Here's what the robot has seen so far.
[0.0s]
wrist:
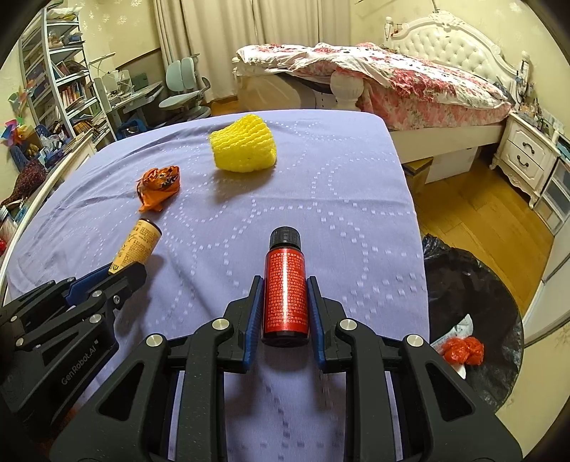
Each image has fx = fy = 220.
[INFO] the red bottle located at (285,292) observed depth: 0.104 m
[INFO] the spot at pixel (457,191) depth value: 1.020 m
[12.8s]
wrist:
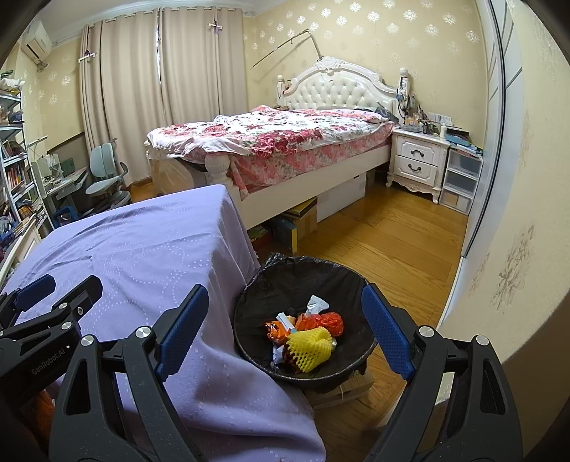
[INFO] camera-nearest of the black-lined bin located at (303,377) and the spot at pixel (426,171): The black-lined bin located at (303,377)
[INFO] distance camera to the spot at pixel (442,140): 1.368 m
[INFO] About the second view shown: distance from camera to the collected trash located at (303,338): 0.325 m
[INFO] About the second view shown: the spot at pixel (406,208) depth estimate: 1.550 m
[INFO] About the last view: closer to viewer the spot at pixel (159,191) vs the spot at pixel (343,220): The spot at pixel (343,220)
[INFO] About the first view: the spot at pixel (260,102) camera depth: 1.367 m
